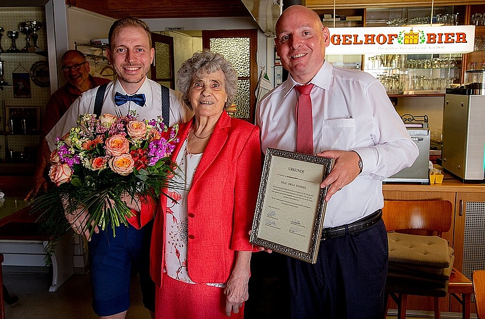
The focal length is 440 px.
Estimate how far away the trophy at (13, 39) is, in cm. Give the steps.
Edges: (13, 30), (13, 51)
Physical size ≈ 23.2 cm
Apparent size = 51 − 30 = 21 px
Depth = focal length × physical size ÷ apparent size = 440 × 23.2 ÷ 21 = 486.1 cm
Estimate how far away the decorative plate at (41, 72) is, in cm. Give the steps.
Edges: (40, 60), (40, 87)
Physical size ≈ 29.7 cm
Apparent size = 87 − 60 = 27 px
Depth = focal length × physical size ÷ apparent size = 440 × 29.7 ÷ 27 = 484.0 cm
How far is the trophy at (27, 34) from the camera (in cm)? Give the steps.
Edges: (23, 21), (28, 50)
Physical size ≈ 30.9 cm
Apparent size = √((28 − 23)² + (50 − 21)²) = 29 px
Depth = focal length × physical size ÷ apparent size = 440 × 30.9 ÷ 29 = 468.8 cm
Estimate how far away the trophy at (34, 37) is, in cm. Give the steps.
Edges: (35, 20), (35, 49)
Physical size ≈ 30.8 cm
Apparent size = 49 − 20 = 29 px
Depth = focal length × physical size ÷ apparent size = 440 × 30.8 ÷ 29 = 467.3 cm
